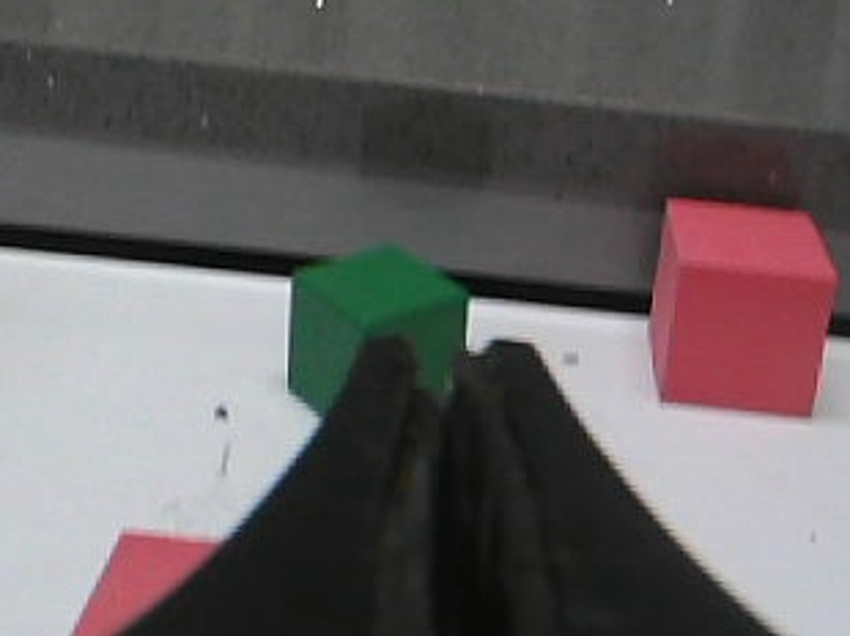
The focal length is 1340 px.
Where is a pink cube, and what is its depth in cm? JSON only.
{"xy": [744, 275], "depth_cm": 50.6}
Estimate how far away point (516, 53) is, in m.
0.617
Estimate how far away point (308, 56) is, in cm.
58.9
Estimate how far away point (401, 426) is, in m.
0.106
